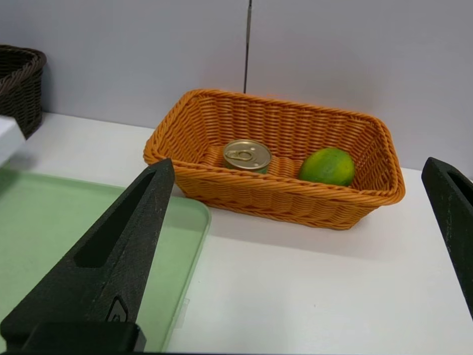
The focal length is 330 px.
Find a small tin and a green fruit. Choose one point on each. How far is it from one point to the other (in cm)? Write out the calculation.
Small tin: at (247, 155), depth: about 44.6 cm
Green fruit: at (327, 167), depth: about 40.8 cm
Gap across the image: about 10.5 cm
Depth gap = 44.6 - 40.8 = 3.8 cm
Total distance = sqrt(gap across the image^2 + depth gap^2) = sqrt(10.5^2 + 3.8^2) = 11.2 cm
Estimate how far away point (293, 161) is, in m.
0.52
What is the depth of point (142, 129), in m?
0.56
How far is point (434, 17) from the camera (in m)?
0.40
